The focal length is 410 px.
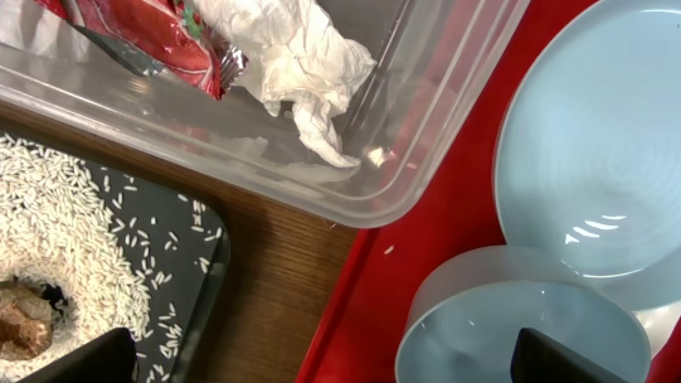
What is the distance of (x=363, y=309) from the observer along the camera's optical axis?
250mm

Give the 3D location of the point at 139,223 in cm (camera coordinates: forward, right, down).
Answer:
(22.2, -11.2, 1.8)

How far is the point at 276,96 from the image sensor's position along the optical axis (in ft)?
0.615

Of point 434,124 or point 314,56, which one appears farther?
point 314,56

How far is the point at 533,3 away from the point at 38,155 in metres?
0.274

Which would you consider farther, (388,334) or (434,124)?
(388,334)

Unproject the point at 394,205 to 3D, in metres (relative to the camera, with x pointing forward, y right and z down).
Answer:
(0.129, 0.017, 0.005)

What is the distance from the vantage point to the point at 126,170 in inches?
8.56

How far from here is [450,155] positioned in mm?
235

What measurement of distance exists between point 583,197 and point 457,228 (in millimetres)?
79

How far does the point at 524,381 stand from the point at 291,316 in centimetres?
17.8

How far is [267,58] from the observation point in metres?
0.189

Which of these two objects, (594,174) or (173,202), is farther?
(594,174)

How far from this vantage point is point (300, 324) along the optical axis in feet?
0.824

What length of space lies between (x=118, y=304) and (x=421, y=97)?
0.205 meters

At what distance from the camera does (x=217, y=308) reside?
0.795ft

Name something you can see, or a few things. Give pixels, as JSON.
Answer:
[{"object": "clear tub", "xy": [453, 91]}]

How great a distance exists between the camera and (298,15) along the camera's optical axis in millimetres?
186
